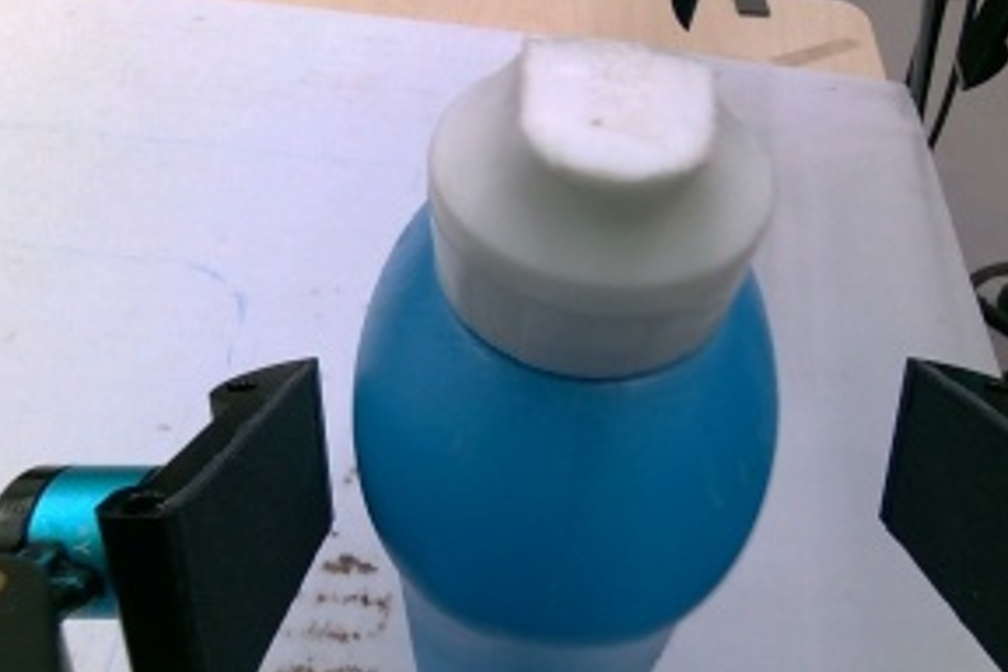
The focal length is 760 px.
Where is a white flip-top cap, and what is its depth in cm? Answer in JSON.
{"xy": [600, 180], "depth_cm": 5.6}
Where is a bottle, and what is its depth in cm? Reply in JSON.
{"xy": [565, 404], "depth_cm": 7.5}
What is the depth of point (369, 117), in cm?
37.1
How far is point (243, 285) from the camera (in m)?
0.30
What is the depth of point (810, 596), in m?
0.25
